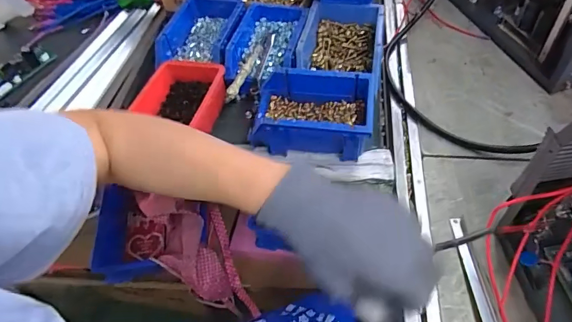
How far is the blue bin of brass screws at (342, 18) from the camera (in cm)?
61.6
